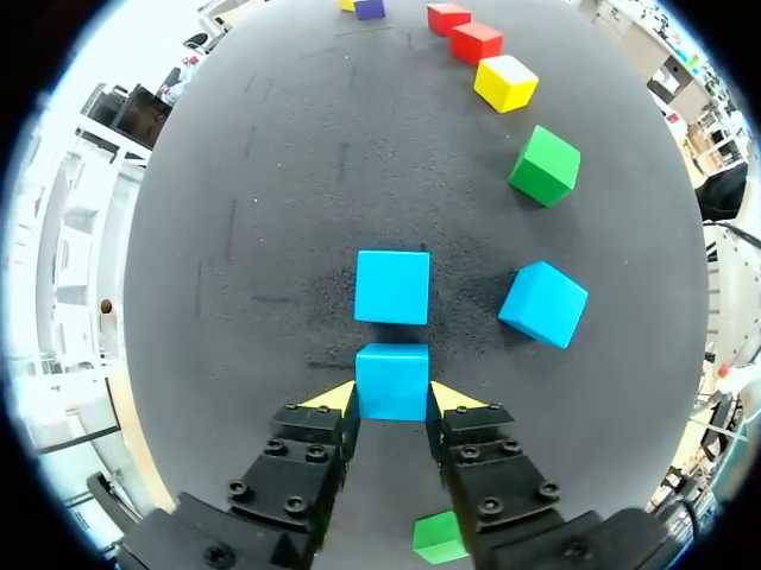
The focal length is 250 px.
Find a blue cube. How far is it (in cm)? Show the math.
Position in the image: (392, 381)
Endpoints: (356, 381), (429, 383)
Span in the image = sqrt((429 - 356)^2 + (383 - 381)^2) = 73 px
Real span ≈ 3.0 cm
Depth = focal length * real span / span in the image = 250 * 3.0 / 73 = 10.3 cm
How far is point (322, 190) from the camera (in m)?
0.142
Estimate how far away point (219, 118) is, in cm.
16.3
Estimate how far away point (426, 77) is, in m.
0.137
